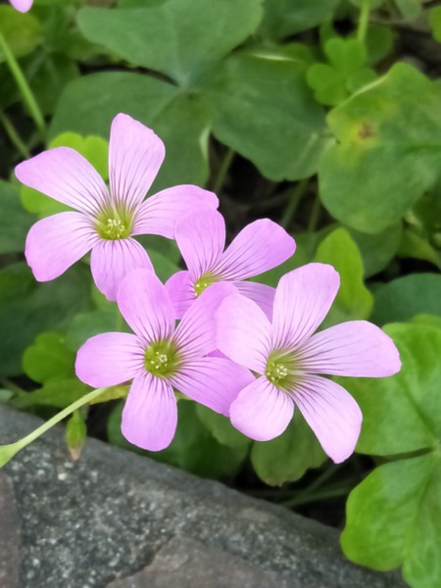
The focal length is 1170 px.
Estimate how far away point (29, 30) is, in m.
0.238
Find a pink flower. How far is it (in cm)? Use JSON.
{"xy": [301, 360], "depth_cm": 16.7}
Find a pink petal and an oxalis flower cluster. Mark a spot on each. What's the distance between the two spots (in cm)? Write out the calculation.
Pink petal: pixel (351, 351), depth ≈ 16.0 cm
Oxalis flower cluster: pixel (198, 305), depth ≈ 15.4 cm
Difference in the image plane ≈ 2.2 cm
Depth difference = 16.0 - 15.4 = 0.6 cm
Straight-line distance = sqrt(difference in the image plane^2 + depth difference^2) = sqrt(2.2^2 + 0.6^2) = 2.3 cm
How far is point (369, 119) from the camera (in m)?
0.218
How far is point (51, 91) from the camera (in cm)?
24.5
